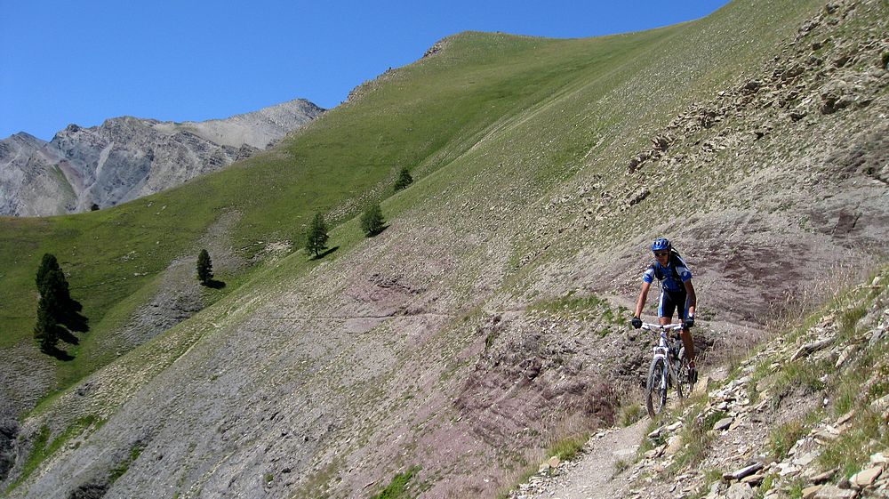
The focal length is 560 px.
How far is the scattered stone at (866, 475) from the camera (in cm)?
488.3
